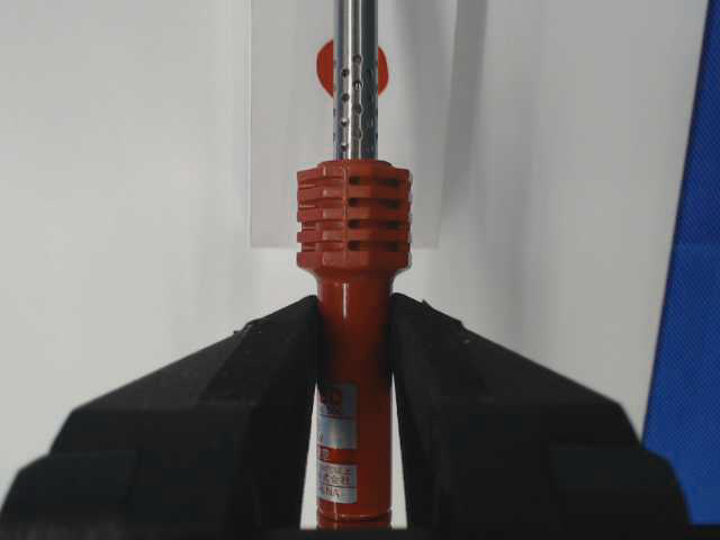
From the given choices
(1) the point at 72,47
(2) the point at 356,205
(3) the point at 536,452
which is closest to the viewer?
(3) the point at 536,452

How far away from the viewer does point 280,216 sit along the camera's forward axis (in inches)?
8.59

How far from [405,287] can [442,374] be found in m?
0.150

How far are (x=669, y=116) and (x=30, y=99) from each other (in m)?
0.202

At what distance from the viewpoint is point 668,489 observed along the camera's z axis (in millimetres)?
72

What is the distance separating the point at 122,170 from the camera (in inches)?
8.93

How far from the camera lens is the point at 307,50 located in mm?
208

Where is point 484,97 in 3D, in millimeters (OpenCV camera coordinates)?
(41, -58, 232)

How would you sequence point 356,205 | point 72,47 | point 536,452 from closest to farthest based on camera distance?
1. point 536,452
2. point 356,205
3. point 72,47

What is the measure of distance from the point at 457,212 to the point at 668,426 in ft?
0.397

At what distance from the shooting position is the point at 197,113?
225 mm

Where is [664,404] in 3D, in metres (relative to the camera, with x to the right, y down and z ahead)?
(0.116, 0.047, 0.275)

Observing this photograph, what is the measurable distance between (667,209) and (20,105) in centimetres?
21.1

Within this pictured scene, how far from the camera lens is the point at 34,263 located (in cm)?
23.2

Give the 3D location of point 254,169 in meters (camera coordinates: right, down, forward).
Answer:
(-0.030, -0.033, 0.216)

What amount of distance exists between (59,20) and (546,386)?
187 mm

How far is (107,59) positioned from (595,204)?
0.534 ft

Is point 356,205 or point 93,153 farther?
point 93,153

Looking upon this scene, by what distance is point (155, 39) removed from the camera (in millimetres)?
218

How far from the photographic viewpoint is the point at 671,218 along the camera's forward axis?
0.251 meters

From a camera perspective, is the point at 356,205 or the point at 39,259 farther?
the point at 39,259

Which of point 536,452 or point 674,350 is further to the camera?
point 674,350

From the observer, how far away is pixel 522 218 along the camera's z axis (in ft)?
0.804
